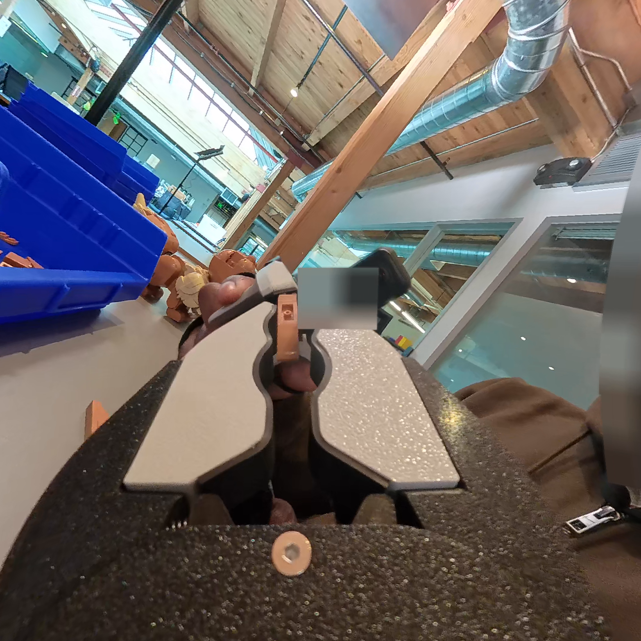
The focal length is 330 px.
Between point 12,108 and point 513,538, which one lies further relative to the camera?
point 12,108

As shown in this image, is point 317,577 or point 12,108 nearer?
point 317,577

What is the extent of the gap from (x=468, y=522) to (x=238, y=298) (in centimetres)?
15.9

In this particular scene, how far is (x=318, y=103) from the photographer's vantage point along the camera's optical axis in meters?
4.922

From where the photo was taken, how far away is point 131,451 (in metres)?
0.065

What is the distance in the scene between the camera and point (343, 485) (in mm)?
71

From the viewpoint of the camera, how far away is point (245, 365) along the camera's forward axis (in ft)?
0.298

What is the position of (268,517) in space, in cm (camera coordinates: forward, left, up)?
(21.9, 3.7, -13.5)

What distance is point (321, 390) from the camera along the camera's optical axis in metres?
0.086

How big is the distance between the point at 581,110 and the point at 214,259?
269.4 cm

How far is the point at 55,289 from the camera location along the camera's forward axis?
195 mm

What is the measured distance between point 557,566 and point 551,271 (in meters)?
2.667

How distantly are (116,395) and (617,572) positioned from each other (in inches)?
13.82

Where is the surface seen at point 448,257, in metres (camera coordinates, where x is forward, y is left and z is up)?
(4.135, -1.498, 0.743)

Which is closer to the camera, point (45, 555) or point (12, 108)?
point (45, 555)

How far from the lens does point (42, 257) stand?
0.317m

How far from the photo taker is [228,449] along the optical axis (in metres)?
0.067

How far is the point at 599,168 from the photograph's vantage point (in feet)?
7.294

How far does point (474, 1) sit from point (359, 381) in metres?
2.494

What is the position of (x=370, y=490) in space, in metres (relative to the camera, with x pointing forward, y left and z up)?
(0.065, -0.009, -0.034)

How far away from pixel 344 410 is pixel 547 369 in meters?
2.202
